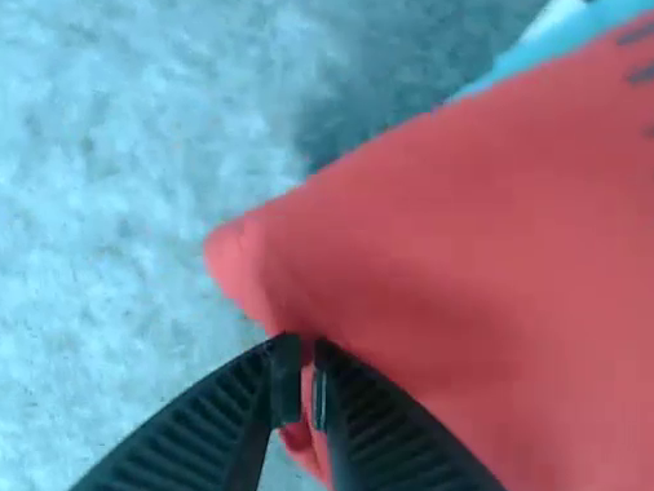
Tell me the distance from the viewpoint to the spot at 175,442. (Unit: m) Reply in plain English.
From the lens, the spot at 175,442 is about 0.10 m away.

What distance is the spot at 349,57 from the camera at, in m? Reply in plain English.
Looking through the camera, the spot at 349,57 is about 0.13 m away.

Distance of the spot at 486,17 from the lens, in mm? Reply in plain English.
Seen from the camera, the spot at 486,17 lies at a depth of 126 mm.

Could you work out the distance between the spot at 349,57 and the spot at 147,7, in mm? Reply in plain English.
The straight-line distance between the spot at 349,57 and the spot at 147,7 is 45 mm.

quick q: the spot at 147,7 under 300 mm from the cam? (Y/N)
Y.

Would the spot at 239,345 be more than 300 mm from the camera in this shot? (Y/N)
N.

